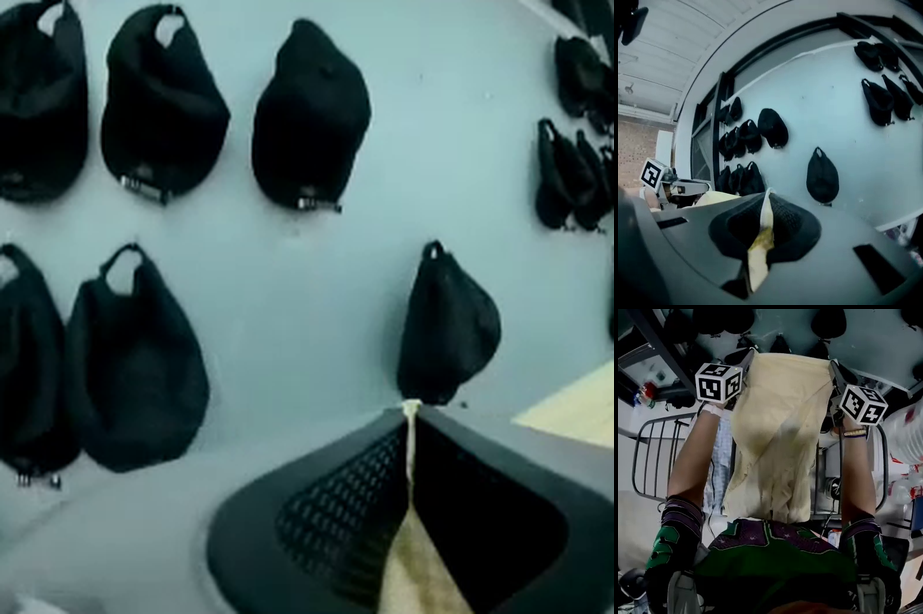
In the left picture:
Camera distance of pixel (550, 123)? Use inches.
approx. 23.9 in
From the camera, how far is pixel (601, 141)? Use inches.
approx. 27.9 in
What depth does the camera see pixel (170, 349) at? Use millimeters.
approx. 386 mm
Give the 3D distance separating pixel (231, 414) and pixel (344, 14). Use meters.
approx. 0.640 m
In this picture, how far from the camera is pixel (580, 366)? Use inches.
approx. 28.0 in
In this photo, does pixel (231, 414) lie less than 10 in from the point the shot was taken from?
no
